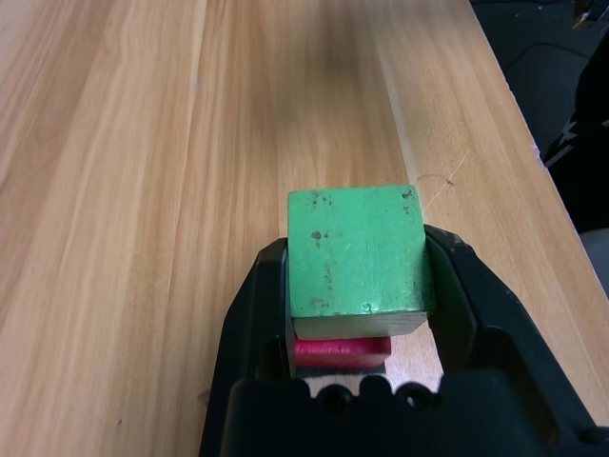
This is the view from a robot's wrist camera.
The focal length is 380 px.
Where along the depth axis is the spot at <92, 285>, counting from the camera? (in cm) Around 19.9 centimeters.
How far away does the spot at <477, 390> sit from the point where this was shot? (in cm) Looks like 6.0 centimeters.
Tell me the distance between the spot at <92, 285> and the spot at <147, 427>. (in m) I'd say 0.079 meters.
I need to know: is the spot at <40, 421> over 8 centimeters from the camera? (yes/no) Yes.
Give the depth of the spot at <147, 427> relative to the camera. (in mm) About 170 millimeters from the camera.
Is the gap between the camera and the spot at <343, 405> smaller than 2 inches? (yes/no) No.
